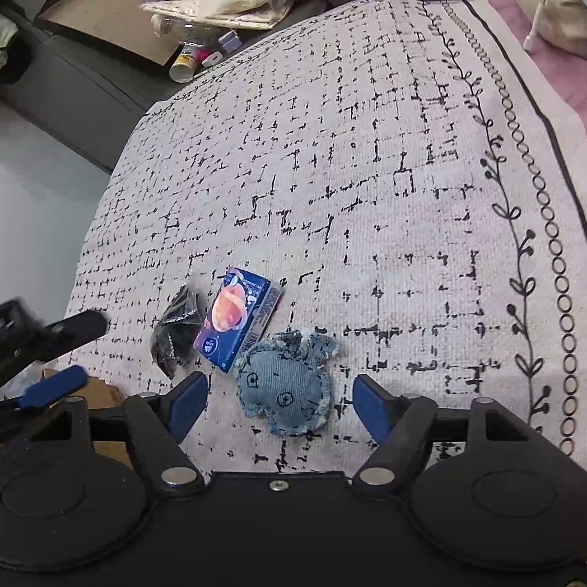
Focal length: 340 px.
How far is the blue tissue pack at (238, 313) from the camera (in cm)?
23.0
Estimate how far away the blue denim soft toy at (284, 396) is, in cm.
19.9
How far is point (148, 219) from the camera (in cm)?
40.3
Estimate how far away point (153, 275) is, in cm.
35.1
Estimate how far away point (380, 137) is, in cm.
22.5
